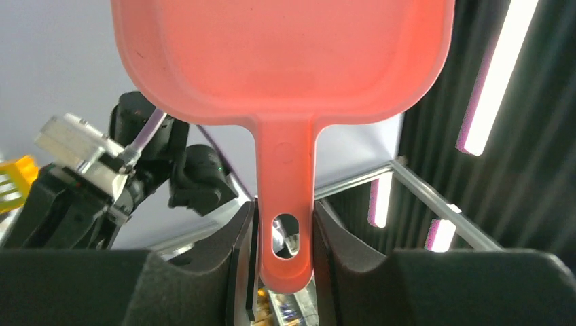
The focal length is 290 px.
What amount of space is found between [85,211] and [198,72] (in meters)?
0.18

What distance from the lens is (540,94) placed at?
1872 mm

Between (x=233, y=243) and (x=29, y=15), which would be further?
(x=29, y=15)

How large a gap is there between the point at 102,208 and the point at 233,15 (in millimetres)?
201

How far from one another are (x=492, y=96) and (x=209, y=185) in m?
2.33

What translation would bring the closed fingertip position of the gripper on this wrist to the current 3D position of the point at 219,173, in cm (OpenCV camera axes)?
(-8.4, -1.0, 21.2)

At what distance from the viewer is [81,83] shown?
568mm

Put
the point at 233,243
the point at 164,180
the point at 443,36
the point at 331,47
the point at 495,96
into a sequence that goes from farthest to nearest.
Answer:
the point at 495,96 > the point at 164,180 > the point at 331,47 > the point at 443,36 > the point at 233,243

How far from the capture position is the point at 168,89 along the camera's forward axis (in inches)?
5.36

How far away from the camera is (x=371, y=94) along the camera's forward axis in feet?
0.48

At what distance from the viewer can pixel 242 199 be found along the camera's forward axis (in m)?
0.40

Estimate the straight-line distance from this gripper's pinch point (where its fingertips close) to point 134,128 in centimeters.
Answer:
21.1

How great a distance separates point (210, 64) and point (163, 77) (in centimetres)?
2.3

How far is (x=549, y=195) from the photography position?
2.04 metres

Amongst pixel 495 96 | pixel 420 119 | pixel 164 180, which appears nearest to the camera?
pixel 164 180

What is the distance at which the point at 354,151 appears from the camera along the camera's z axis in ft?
3.08

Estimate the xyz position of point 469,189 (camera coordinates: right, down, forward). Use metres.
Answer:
(1.643, 0.217, 2.651)

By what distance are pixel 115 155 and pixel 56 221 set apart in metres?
0.08

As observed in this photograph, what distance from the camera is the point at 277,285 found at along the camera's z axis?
13.0cm

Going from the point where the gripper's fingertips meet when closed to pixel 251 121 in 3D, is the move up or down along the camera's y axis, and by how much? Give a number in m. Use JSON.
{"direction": "up", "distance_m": 0.038}

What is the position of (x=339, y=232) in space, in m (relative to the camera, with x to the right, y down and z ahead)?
(0.017, 0.022, 0.097)

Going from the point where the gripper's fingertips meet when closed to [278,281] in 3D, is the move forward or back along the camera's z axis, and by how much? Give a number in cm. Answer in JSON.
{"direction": "back", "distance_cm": 1.9}

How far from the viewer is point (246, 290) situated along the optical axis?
91 millimetres

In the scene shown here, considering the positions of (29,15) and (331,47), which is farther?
(29,15)

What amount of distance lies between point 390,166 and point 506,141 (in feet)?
5.66

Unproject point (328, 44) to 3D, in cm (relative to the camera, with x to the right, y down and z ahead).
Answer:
(1.9, -5.9, 14.2)

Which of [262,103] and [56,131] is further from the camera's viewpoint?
[56,131]
